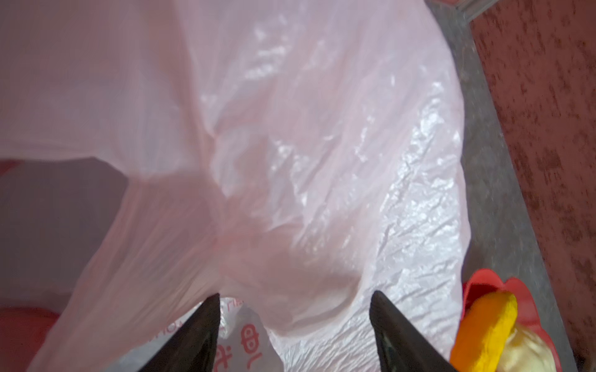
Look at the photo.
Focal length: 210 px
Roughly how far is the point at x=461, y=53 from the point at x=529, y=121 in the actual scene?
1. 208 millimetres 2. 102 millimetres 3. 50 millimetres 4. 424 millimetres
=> 1. 208 millimetres
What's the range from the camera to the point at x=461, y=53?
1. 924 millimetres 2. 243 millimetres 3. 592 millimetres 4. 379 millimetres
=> 4. 379 millimetres
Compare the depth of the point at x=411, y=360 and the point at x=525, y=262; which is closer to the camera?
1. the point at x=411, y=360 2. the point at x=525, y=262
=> 1. the point at x=411, y=360
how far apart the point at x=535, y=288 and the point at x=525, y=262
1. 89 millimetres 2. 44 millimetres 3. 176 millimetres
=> 2. 44 millimetres
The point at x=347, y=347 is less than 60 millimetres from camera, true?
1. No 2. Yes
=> 1. No
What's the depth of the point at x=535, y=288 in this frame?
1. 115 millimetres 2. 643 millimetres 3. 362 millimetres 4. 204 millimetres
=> 3. 362 millimetres
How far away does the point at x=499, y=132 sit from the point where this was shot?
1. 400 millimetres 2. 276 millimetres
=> 1. 400 millimetres
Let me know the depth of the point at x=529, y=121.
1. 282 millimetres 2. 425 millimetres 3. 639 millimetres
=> 2. 425 millimetres
